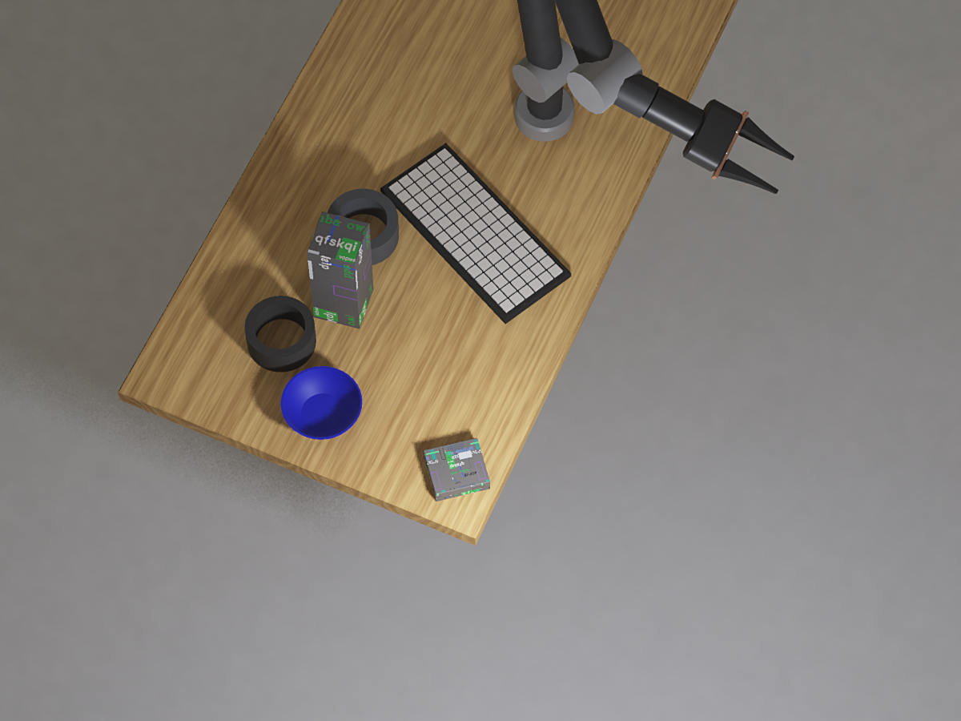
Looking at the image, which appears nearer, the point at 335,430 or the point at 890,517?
the point at 335,430

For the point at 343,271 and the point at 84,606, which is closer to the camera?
the point at 343,271

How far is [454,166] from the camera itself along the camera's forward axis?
3.928m

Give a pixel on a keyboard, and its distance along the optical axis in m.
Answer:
(476, 233), 3.873 m

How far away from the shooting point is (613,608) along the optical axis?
171.04 inches

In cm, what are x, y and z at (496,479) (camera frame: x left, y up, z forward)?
(-2.3, -17.3, 370.1)

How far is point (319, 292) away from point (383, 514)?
774 mm

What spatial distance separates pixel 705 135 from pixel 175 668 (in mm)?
1409

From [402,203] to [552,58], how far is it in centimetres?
32.2

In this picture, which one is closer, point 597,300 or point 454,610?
point 454,610

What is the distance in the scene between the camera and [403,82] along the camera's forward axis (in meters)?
4.019

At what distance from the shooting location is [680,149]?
4.773 metres

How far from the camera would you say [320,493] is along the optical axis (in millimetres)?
4440

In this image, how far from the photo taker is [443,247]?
12.681ft

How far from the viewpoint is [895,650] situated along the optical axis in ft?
14.148

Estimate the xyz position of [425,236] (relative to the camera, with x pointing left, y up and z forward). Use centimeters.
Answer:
(8.4, 18.9, 387.7)

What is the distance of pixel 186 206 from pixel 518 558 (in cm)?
93.1

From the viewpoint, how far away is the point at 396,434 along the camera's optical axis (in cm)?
373.4
